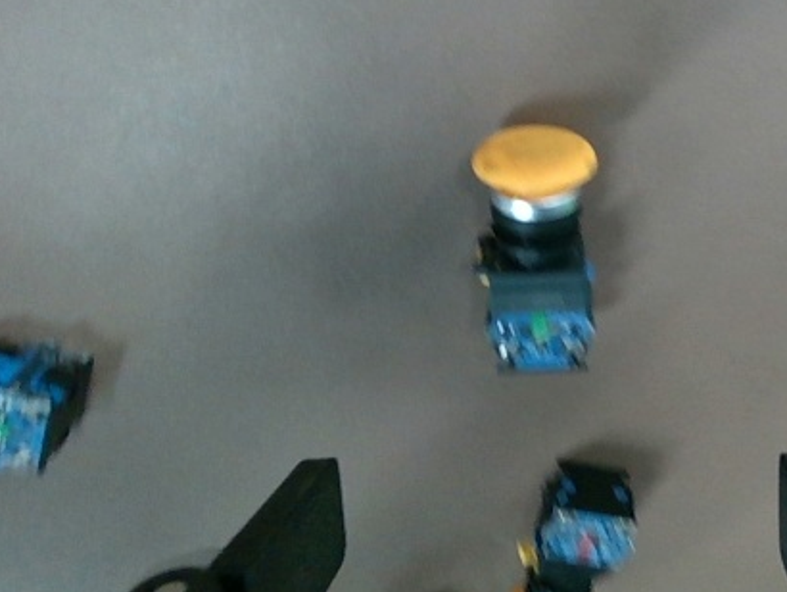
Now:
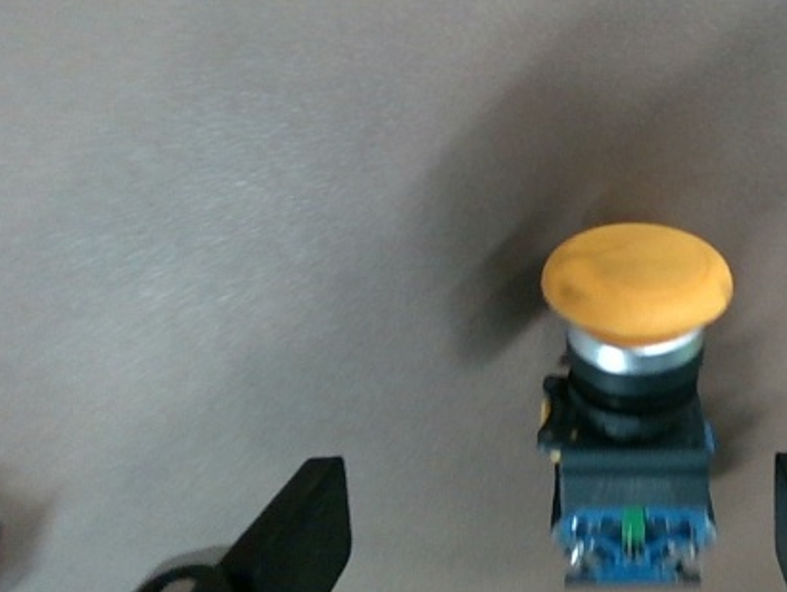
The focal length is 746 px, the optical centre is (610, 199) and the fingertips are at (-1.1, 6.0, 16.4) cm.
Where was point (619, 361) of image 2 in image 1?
[525, 213]
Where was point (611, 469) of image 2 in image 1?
[522, 288]
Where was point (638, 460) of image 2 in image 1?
[540, 280]
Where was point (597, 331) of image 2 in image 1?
[510, 193]
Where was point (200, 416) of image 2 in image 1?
[239, 271]
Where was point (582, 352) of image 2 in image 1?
[501, 209]
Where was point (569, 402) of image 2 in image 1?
[494, 247]
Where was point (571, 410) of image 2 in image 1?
[496, 251]
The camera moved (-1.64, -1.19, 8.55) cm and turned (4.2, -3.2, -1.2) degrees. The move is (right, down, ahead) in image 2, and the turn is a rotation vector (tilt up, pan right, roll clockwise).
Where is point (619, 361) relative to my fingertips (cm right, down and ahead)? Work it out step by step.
Match in image 1: (525, 213)
Lens distortion: small
Corrected for the turn = (525, 213) rotated by (-4.2, 3.2, 1.2) degrees = (566, 266)
Parallax in y = 266 - 361 = -95 px
Pixels from centre = 266 - 199 = 67 px
Depth = (focal length · move down - pixels from centre · move ahead) / parallax = (746 · (-1.19) - 67 · 8.55) / (-95) = (-887.74 - 572.85) / (-95) = -1460.59 / (-95) = 15.4 cm
Right of the camera = (x - centre x) · depth / focal length = (619 - 610) · 15.4 / 746 = 0.2 cm
Down from the camera = (y - centre y) · depth / focal length = (361 - 199) · 15.4 / 746 = 3.3 cm
From the fingertips = (right, down, depth) - fingertips = (0.2, 3.3, 15.4) - (-1.1, 6.0, 16.4) = (1.3, -2.7, -1.0) cm
If I closed now, would that point be between the fingertips? no
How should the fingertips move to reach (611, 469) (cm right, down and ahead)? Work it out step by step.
Match in image 1: (522, 288)
Lens distortion: small
Corrected for the turn = (522, 288) rotated by (-4.2, 3.2, 1.2) degrees = (561, 342)
Parallax in y = 342 - 469 = -127 px
Pixels from centre = 342 - 199 = 143 px
Depth = (focal length · move down - pixels from centre · move ahead) / parallax = (746 · (-1.19) - 143 · 8.55) / (-127) = (-887.74 - 1222.65) / (-127) = -2110.39 / (-127) = 16.6 cm
Right of the camera = (x - centre x) · depth / focal length = (611 - 610) · 16.6 / 746 = 0.0 cm
Down from the camera = (y - centre y) · depth / focal length = (469 - 199) · 16.6 / 746 = 6.0 cm
From the fingertips = (right, down, depth) - fingertips = (0.0, 6.0, 16.6) - (-1.1, 6.0, 16.4) = (1.1, 0.0, 0.2) cm
If I closed now, would that point be between the fingertips? yes
